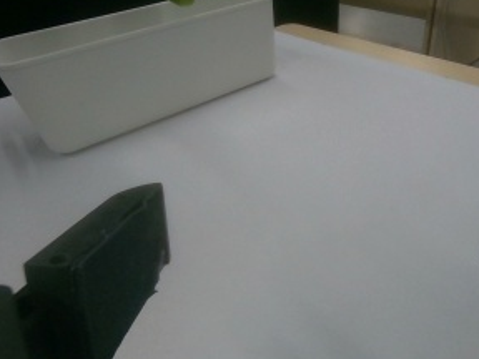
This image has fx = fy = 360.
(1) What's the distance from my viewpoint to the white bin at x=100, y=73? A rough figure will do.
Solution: 33 centimetres
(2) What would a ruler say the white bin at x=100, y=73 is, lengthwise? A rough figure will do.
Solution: 26 centimetres
